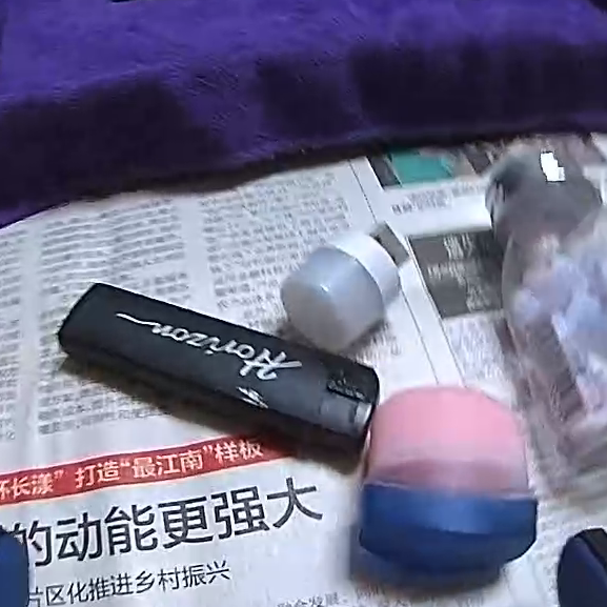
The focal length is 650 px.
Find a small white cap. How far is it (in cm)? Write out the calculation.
Pixel: (343, 289)
Endpoints: (314, 249), (381, 325)
Size in pixels = √((381 - 314)² + (325 - 249)²) = 101 px
Physical size ≈ 2.4 cm
Depth = focal length × physical size / size in pixels = 650 × 2.4 / 101 = 15.4 cm
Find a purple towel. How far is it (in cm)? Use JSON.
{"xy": [264, 63], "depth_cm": 17.6}
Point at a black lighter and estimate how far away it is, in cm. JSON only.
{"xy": [217, 373], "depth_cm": 14.5}
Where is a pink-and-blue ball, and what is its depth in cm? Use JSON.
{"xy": [448, 479], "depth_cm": 12.0}
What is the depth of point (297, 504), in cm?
13.8
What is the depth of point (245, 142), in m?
0.185
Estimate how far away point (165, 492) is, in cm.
14.0
